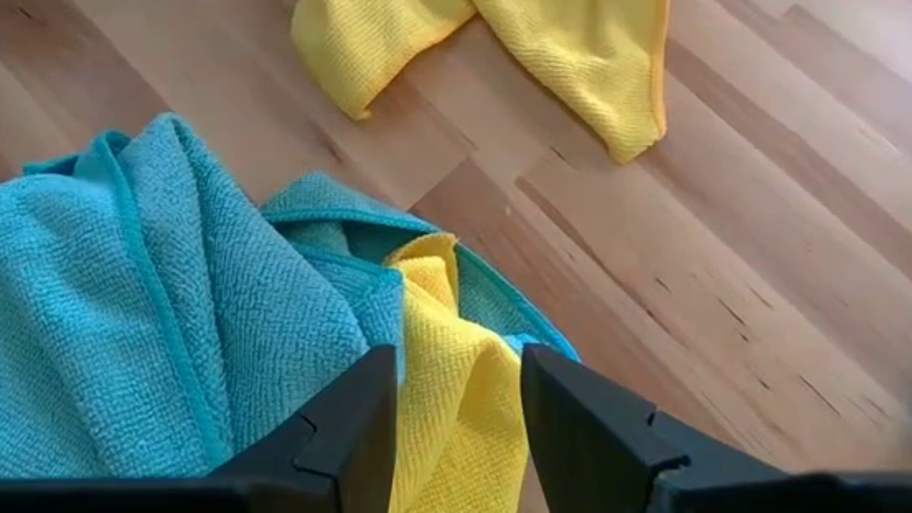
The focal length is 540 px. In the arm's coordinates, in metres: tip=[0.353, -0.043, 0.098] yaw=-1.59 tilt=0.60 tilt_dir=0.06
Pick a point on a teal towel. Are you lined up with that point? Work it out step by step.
Teal towel: pixel (94, 322)
Going straight down, the gripper lands at: (461, 377)
Offset right in the image ≈ -0.105 m
Offset up in the image ≈ 0.014 m
Image right, in the arm's axes = (cos(yaw), sin(yaw)) = (cos(-1.59), sin(-1.59)) = (-0.019, -1.000)
Image up, in the arm's axes = (-sin(yaw), cos(yaw)) = (1.000, -0.019)
Move = offset right * image right + offset up * image up = -0.105 * (-0.019, -1.000) + 0.014 * (1.000, -0.019) = (0.016, 0.105) m
Goal = tip + move = (0.353, -0.043) + (0.016, 0.105) = (0.369, 0.062) m
Distance to move = sqrt(0.016^2 + 0.105^2) = 0.106 m
Lined up (within 0.02 m)? 0.106 >= 0.02, so no
